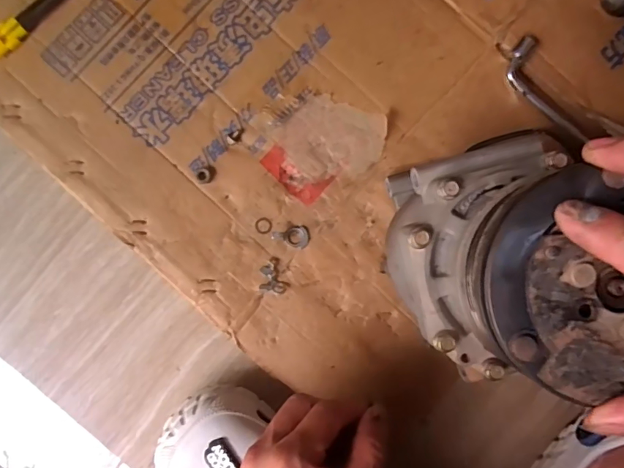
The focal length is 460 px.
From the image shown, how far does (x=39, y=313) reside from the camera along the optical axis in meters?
0.378

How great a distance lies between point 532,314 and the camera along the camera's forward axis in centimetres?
19.9

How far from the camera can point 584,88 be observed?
398 millimetres

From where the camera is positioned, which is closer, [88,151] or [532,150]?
[532,150]

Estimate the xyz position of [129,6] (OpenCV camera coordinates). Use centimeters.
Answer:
(-15.2, -18.8, 37.2)

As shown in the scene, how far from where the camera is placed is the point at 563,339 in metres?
0.200

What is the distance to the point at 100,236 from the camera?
0.391 metres

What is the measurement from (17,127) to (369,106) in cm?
29.3

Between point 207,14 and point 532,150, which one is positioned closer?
point 532,150

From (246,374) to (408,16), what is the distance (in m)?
0.333

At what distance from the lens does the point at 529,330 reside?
20.1 centimetres

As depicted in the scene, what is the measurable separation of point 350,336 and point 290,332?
0.051m

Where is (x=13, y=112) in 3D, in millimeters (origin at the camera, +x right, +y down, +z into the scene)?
(-247, -101, 366)

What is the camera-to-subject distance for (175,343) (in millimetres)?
390

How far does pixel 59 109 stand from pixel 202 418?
0.275 m

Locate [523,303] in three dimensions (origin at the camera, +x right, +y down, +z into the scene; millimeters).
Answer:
(89, 30, 201)

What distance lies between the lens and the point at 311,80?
383mm

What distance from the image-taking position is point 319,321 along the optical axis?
387 millimetres

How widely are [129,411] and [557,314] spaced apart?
0.342m
